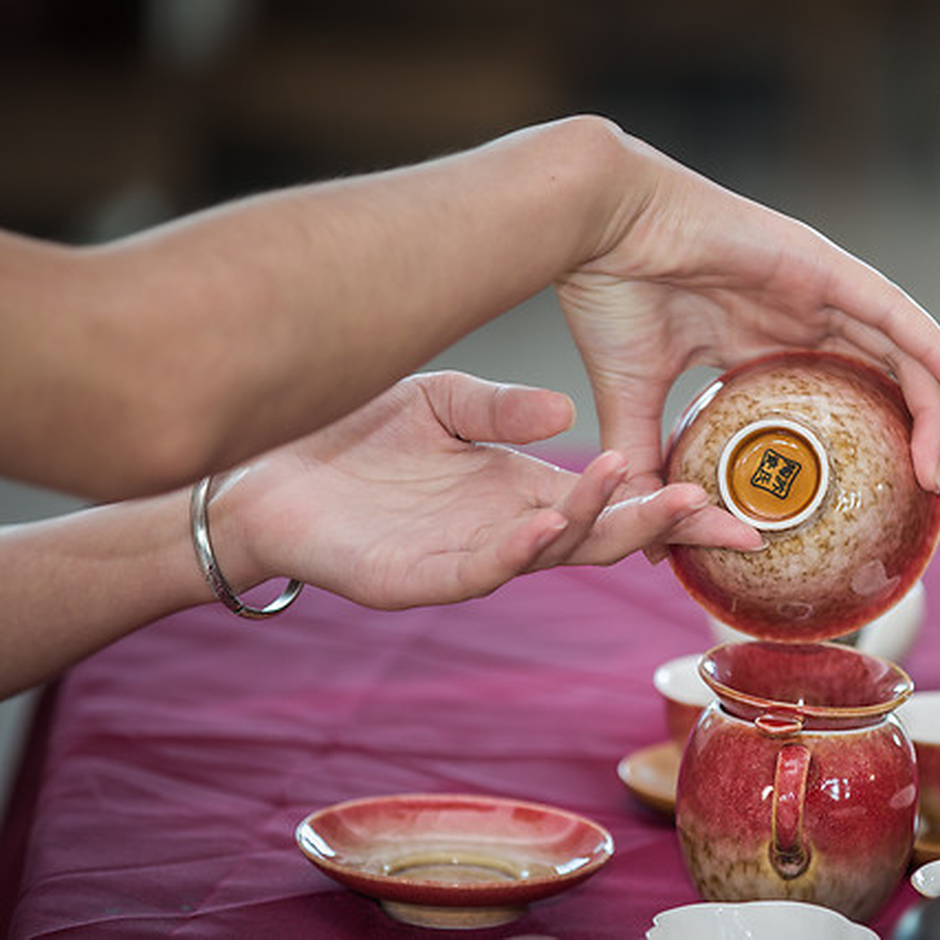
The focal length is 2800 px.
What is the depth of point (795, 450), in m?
0.800
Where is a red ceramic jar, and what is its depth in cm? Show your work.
Location: (800, 778)
Edges: (798, 643), (800, 899)
Apparent size = sqrt((800 - 798)^2 + (899 - 643)^2) = 256 px
Physical size ≈ 7.2 cm
Depth = focal length * physical size / apparent size = 2800 * 7.2 / 256 = 78.8 cm
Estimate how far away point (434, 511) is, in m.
0.852
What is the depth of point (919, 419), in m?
0.828
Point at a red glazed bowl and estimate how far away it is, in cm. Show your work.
Location: (804, 496)
Edges: (787, 353), (824, 639)
Apparent size = sqrt((824 - 787)^2 + (639 - 353)^2) = 288 px
Physical size ≈ 8.3 cm
Depth = focal length * physical size / apparent size = 2800 * 8.3 / 288 = 80.7 cm
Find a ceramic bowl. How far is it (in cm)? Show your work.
Location: (454, 855)
Edges: (300, 848), (606, 859)
Apparent size = sqrt((606 - 300)^2 + (859 - 848)^2) = 306 px
Physical size ≈ 8.9 cm
Depth = focal length * physical size / apparent size = 2800 * 8.9 / 306 = 81.4 cm
